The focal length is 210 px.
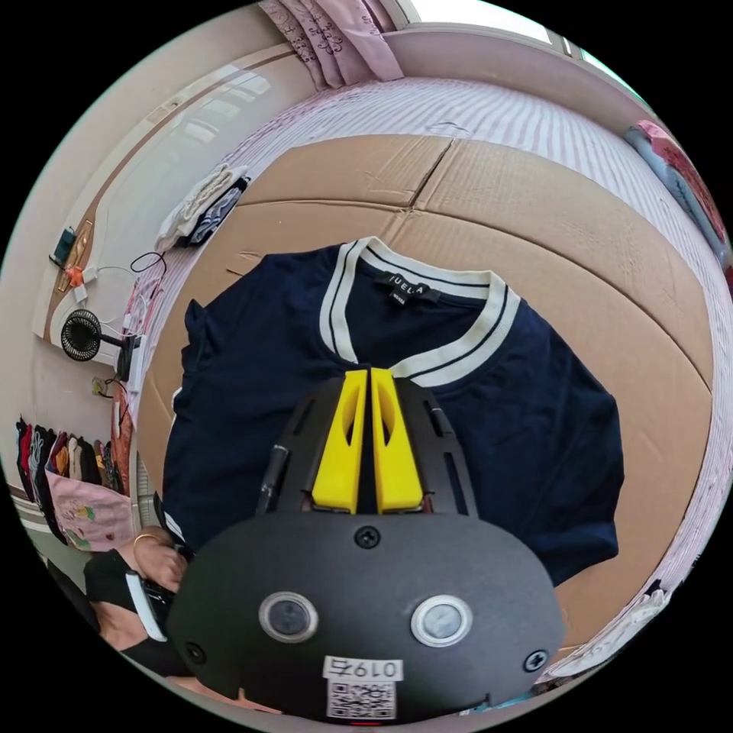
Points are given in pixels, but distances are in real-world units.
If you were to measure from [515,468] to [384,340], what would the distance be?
0.673 feet

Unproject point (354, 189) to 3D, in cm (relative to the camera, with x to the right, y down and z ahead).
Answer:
(-2.6, -35.9, 33.2)

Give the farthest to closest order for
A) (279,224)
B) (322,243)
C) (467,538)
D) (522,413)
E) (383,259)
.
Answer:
(279,224)
(322,243)
(383,259)
(522,413)
(467,538)

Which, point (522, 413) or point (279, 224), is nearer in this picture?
point (522, 413)

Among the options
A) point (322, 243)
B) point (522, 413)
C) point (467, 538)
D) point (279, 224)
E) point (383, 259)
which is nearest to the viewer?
point (467, 538)

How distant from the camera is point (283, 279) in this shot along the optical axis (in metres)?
0.323

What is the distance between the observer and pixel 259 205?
0.432 meters

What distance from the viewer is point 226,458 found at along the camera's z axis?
0.290 m

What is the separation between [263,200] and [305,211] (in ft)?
0.692

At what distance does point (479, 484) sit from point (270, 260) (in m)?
0.464

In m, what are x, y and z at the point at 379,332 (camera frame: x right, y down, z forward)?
(0.014, -0.049, 0.252)

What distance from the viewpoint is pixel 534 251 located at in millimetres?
218

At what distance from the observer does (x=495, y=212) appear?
0.242m

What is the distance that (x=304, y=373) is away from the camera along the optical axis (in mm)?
276

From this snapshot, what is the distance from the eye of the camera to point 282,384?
284 mm

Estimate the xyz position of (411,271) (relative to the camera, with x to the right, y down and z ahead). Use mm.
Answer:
(56, -131, 257)

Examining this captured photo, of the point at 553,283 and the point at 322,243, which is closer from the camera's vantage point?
the point at 553,283

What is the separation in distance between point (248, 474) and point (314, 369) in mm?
189

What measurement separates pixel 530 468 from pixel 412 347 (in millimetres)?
188

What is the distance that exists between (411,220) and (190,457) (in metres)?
0.585

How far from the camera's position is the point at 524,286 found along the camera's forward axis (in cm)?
21.8

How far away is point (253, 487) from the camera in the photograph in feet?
0.862

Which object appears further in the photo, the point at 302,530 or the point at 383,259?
the point at 383,259
